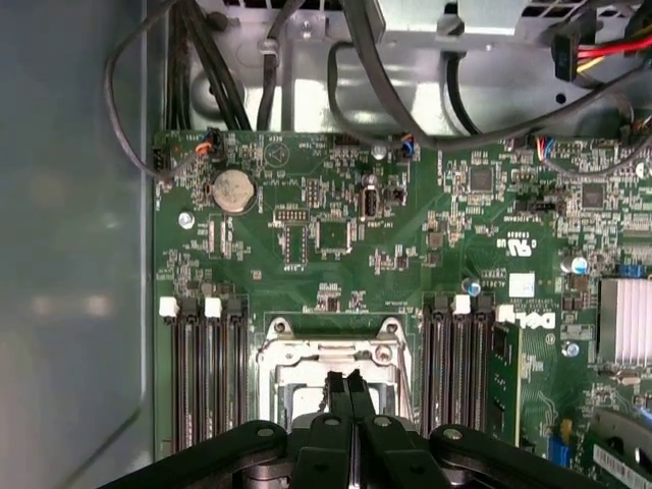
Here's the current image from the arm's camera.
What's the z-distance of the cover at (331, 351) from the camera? 19.5 cm
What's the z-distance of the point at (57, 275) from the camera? 12.5 cm
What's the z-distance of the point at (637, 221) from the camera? 20.4 cm
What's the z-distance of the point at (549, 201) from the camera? 19.3 cm
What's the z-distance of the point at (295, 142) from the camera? 19.9 cm
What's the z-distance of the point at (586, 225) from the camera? 20.4 cm
